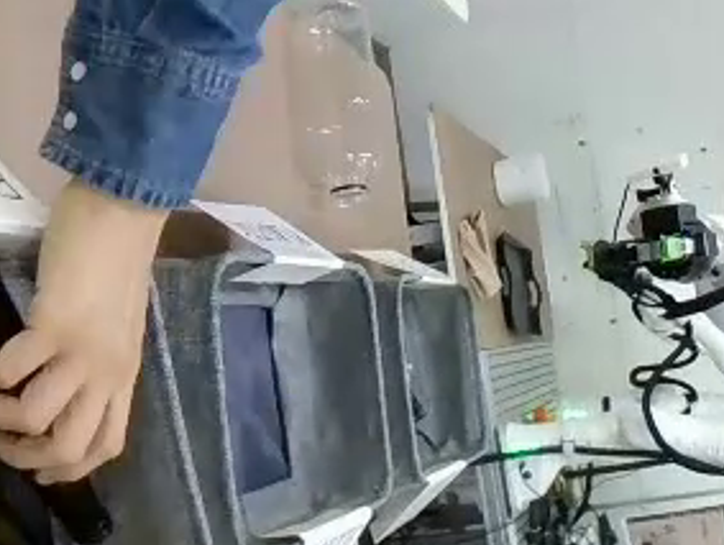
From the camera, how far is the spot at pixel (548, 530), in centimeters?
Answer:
approximately 232.5 cm
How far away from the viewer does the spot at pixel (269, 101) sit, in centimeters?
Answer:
approximately 97.5 cm
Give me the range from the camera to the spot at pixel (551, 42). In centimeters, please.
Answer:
approximately 378.5 cm
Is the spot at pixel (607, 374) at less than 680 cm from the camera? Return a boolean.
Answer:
true
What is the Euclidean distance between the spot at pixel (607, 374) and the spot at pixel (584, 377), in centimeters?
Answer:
approximately 9.0 cm
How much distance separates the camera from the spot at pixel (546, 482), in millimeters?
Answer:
approximately 2117 mm
